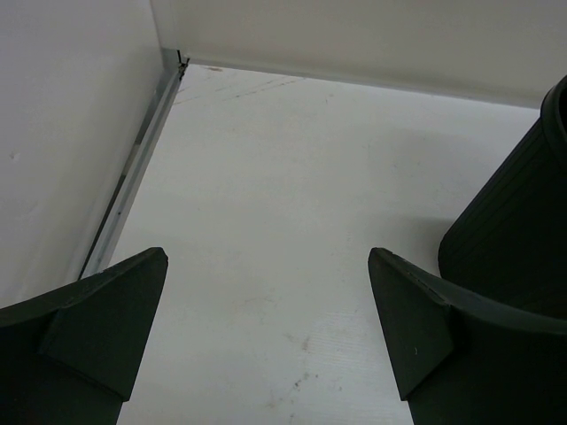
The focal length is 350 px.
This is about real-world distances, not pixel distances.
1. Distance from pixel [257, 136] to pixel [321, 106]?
152 millimetres
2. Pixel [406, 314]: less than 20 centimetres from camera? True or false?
true
